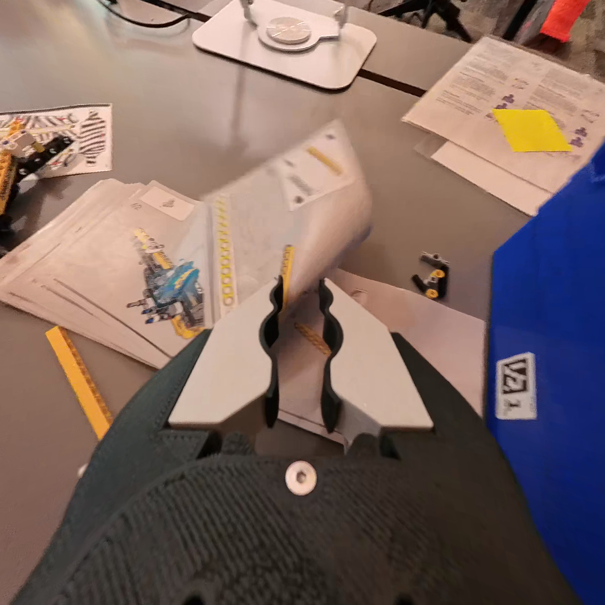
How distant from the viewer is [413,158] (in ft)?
0.933

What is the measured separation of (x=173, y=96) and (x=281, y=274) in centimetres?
30.5

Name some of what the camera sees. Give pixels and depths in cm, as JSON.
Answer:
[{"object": "blue bin", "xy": [550, 294], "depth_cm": 15.7}, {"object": "loose yellow beam", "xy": [78, 376], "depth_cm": 17.0}, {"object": "open instruction booklet", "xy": [114, 262], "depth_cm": 21.0}]

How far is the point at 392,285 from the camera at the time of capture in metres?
0.220

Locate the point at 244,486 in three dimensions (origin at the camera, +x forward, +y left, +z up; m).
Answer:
(0.049, 0.011, -0.035)

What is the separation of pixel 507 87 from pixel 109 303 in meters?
0.543

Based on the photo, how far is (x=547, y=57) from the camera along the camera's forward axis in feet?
1.272

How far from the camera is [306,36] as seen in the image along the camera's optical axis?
0.344 meters

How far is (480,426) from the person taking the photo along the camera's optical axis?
6.3 centimetres

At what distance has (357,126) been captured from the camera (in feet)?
0.981

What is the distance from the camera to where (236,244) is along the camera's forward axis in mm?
185

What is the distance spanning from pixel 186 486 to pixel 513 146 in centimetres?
43.3

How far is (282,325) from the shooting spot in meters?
0.199

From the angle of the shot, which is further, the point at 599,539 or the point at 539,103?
the point at 539,103

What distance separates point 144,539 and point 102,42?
529 millimetres

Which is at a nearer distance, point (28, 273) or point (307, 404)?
point (307, 404)

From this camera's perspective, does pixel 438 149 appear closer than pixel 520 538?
No

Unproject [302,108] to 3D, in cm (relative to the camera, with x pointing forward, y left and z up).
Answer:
(30.5, 0.1, 23.3)
